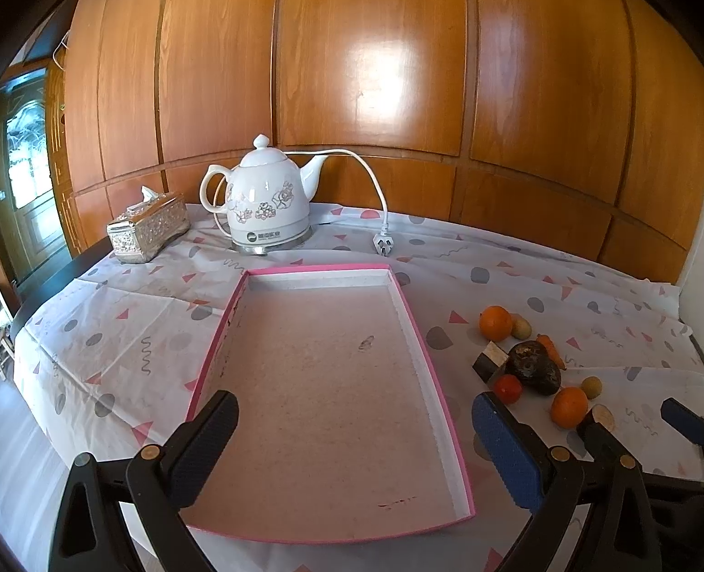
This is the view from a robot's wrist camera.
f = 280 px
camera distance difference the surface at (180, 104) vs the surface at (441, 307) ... 17 cm
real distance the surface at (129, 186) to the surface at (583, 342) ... 119 cm
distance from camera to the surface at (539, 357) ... 21 cm
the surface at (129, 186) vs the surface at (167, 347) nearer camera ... the surface at (167, 347)
